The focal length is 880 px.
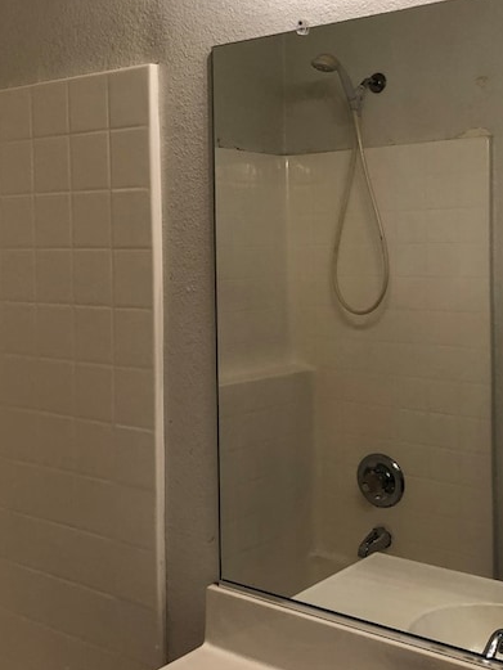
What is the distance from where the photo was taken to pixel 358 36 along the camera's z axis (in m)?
1.27

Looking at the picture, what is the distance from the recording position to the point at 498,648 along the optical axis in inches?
47.1

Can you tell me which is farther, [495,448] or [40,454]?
[40,454]

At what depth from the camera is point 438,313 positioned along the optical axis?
4.08ft

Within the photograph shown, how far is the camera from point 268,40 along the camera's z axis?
1363 millimetres

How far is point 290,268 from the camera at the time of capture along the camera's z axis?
139cm

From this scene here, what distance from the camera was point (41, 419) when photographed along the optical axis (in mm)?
1754

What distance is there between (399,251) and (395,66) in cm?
26

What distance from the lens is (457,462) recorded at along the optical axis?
125cm

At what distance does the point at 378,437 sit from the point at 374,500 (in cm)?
9

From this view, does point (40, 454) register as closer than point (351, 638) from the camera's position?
No

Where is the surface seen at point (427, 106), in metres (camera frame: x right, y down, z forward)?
(0.25, -0.32, 1.23)

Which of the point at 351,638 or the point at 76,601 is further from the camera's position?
the point at 76,601

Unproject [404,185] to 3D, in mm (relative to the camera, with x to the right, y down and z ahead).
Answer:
(218, -213, 1255)

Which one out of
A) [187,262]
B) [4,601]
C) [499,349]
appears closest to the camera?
[499,349]

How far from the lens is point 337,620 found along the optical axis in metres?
1.35

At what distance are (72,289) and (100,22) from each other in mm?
499

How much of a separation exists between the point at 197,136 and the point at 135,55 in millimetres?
215

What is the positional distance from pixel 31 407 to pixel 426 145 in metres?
0.96

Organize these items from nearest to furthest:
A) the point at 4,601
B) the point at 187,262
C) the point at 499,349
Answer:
1. the point at 499,349
2. the point at 187,262
3. the point at 4,601

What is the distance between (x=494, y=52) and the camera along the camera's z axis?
45.5 inches

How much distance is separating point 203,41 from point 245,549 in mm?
842

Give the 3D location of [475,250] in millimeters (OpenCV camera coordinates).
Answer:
(304, -116, 1204)
